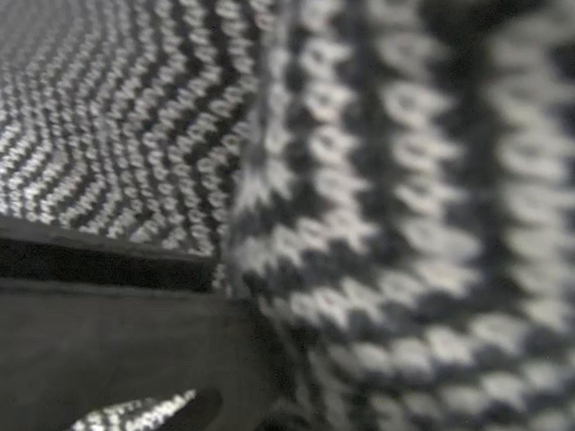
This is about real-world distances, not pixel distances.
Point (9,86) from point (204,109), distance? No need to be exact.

0.09 metres

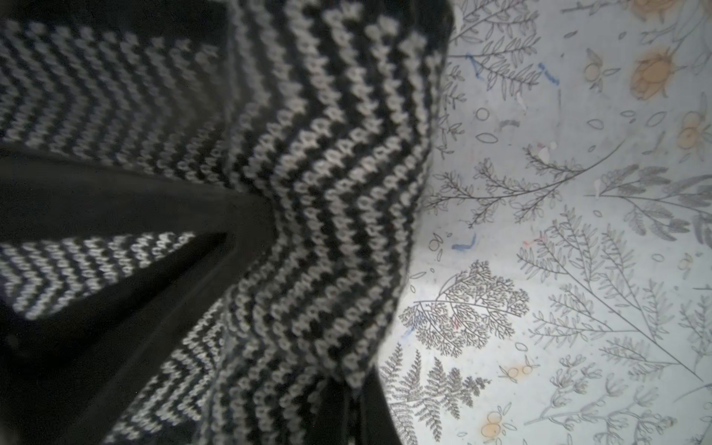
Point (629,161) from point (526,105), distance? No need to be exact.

0.07 metres

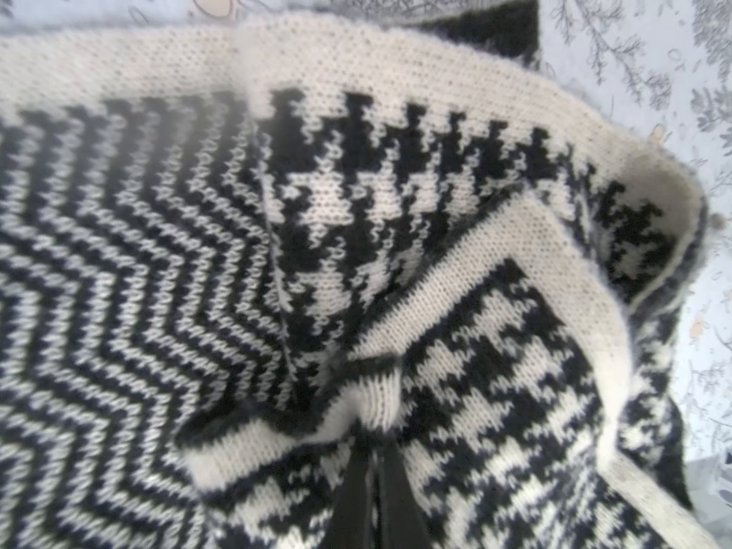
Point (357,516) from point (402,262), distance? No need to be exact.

0.07 metres

